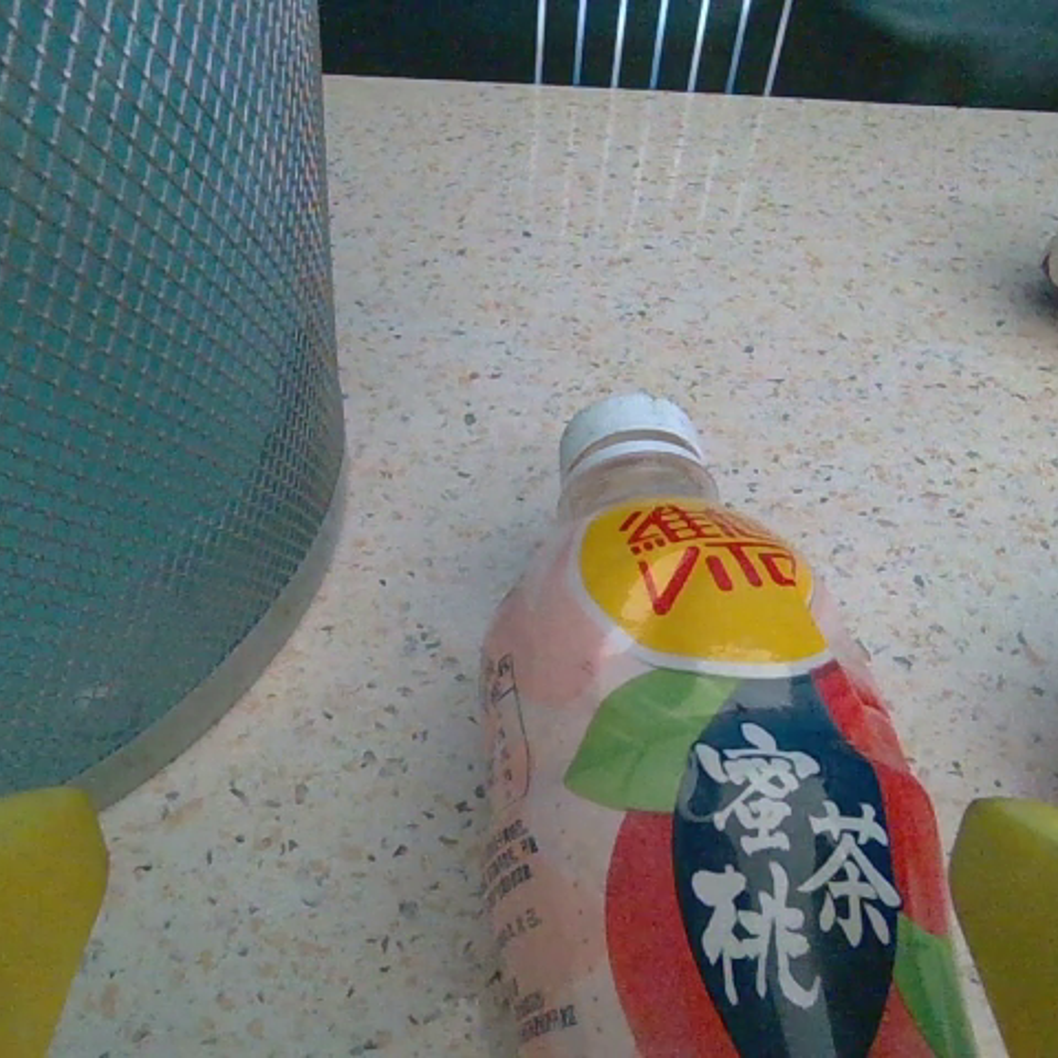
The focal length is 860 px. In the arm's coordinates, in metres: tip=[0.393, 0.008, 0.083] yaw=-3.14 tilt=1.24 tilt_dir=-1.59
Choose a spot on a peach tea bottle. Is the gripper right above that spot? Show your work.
Peach tea bottle: pixel (710, 818)
Where the gripper would land: (512, 923)
Gap right in the image ≈ 0.023 m
Gap up in the image ≈ 0.006 m
Image right, in the arm's axes = (cos(yaw), sin(yaw)) = (cos(-3.14), sin(-3.14)) = (-1.000, -0.002)
Image up, in the arm's axes = (-sin(yaw), cos(yaw)) = (0.002, -1.000)
Move = gap right × image right + gap up × image up = 0.023 × (-1.000, -0.002) + 0.006 × (0.002, -1.000) = (-0.023, -0.006) m
Goal = tip + move = (0.393, 0.008) + (-0.023, -0.006) = (0.370, 0.002) m
Length of the move = √((-0.023)² + (-0.006)²) = 0.024 m
Lined up (within 0.02 m)? 0.024 ≥ 0.02, so no
